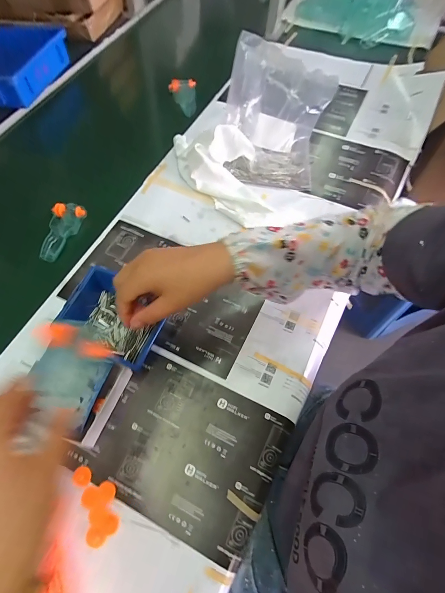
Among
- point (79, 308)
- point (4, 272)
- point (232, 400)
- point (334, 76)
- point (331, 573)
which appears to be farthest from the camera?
point (334, 76)

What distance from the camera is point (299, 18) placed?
0.937 metres

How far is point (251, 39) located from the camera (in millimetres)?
606

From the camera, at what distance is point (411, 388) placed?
0.207 m

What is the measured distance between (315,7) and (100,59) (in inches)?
23.95

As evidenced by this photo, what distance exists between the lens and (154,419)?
13.26 inches

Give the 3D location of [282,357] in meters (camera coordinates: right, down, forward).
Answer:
(0.081, 0.092, 0.402)

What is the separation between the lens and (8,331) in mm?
679

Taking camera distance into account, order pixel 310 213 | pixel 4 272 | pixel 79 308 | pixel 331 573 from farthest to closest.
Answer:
pixel 4 272, pixel 310 213, pixel 79 308, pixel 331 573

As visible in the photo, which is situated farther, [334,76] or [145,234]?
[334,76]

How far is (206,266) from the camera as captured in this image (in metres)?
0.293

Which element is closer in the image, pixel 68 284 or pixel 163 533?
pixel 163 533

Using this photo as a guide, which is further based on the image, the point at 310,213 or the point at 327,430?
the point at 310,213

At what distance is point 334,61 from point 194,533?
3.428 ft

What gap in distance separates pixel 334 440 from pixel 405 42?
102.4 cm

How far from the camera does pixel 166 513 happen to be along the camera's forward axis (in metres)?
0.283

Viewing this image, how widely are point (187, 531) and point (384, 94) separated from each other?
3.008 ft

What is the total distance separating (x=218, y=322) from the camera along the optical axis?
1.387 feet

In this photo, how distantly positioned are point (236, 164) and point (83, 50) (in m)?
0.688

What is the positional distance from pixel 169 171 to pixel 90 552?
61.7 centimetres

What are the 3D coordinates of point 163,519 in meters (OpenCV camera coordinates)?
(-0.069, 0.258, 0.279)

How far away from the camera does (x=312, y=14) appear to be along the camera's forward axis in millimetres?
935

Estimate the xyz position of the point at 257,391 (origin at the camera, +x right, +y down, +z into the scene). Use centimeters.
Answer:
(4.3, 13.2, 37.0)
